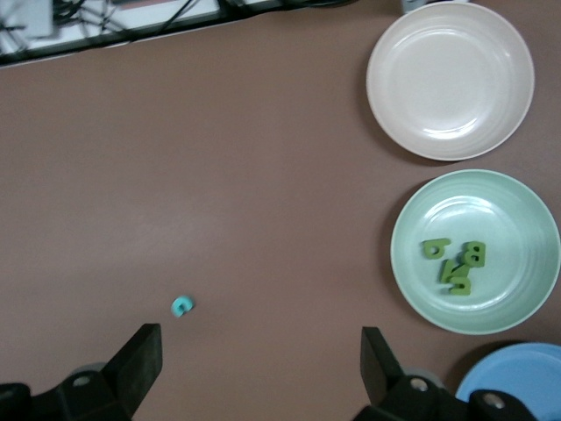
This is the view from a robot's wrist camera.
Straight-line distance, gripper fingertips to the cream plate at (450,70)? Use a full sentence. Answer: From the fingertips, the distance to the cream plate at (450,70) comes to 431 millimeters.
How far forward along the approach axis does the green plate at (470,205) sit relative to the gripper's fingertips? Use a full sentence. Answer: The forward distance from the fingertips along the approach axis to the green plate at (470,205) is 268 millimeters.
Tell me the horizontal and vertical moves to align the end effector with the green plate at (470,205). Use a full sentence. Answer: Aligning the claw with the green plate at (470,205) in the gripper frame takes 246 millimeters right and 50 millimeters up.
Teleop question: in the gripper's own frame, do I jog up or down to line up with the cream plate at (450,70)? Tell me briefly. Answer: You'd move up.
